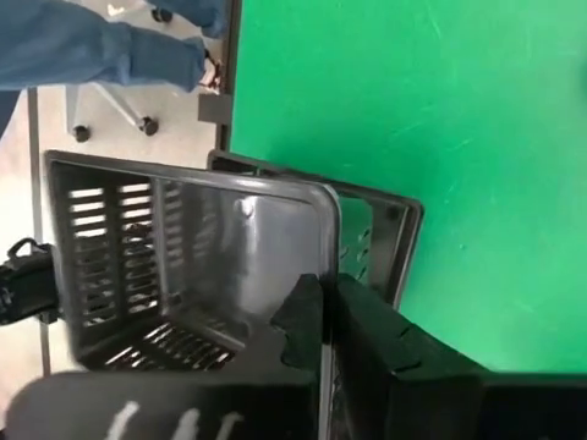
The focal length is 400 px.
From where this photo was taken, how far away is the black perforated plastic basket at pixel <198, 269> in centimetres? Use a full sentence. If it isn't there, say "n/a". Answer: In this image, the depth of the black perforated plastic basket at pixel <198, 269> is roughly 22.7 cm.
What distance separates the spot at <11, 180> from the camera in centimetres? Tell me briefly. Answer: The spot at <11, 180> is at a depth of 180.9 cm.
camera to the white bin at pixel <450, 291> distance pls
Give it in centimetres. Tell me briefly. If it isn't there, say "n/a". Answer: n/a
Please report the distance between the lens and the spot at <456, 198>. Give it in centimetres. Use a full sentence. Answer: By my estimate, the spot at <456, 198> is 27.6 cm from the camera.
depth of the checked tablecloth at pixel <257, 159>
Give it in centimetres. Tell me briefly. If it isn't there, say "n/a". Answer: n/a
